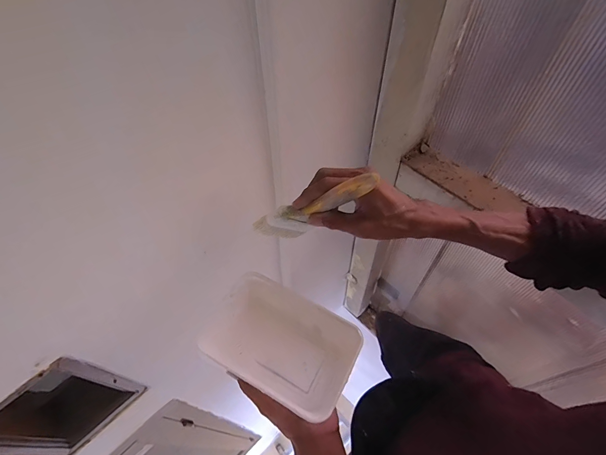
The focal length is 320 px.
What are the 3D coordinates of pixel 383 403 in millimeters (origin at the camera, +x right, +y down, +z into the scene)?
(122, 267, 493)

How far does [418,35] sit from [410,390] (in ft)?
1.716

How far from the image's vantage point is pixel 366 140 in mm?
658

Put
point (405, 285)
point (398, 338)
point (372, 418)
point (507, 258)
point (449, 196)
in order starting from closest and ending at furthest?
point (507, 258) < point (372, 418) < point (449, 196) < point (398, 338) < point (405, 285)

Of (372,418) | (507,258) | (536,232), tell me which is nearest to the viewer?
(536,232)

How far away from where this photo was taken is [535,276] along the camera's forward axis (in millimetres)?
375

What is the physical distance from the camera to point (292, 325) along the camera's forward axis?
424mm

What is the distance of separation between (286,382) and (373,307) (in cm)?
102.7

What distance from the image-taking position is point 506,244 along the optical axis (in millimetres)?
358

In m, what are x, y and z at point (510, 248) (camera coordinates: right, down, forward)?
(0.231, 0.023, 0.361)

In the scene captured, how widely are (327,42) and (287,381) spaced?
50.9 cm

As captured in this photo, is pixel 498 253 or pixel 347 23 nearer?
pixel 498 253

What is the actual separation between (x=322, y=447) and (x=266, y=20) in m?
0.450

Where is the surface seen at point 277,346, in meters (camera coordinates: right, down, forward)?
(-0.032, 0.149, 0.408)

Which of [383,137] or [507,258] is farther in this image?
[383,137]

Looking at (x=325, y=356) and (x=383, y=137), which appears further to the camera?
(x=383, y=137)

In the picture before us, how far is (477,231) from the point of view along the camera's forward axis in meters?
0.354

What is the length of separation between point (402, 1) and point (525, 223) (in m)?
0.345

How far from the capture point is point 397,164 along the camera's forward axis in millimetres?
650

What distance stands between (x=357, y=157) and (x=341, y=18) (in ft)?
0.847

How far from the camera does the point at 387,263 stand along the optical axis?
1084 millimetres

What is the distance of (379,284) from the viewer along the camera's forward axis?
1.187m

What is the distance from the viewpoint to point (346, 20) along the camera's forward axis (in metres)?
0.499
